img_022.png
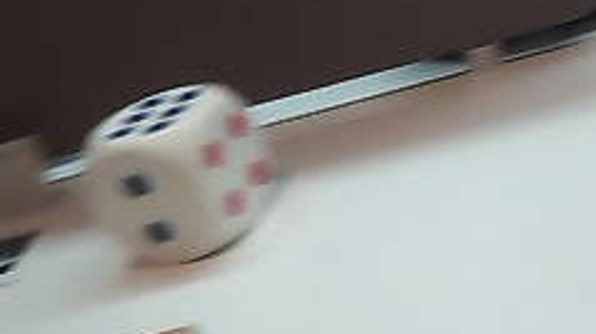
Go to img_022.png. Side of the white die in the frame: left.
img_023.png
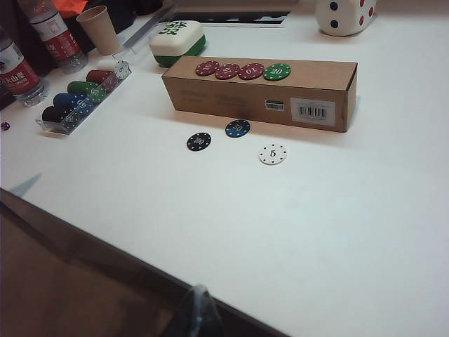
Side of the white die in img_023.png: right.
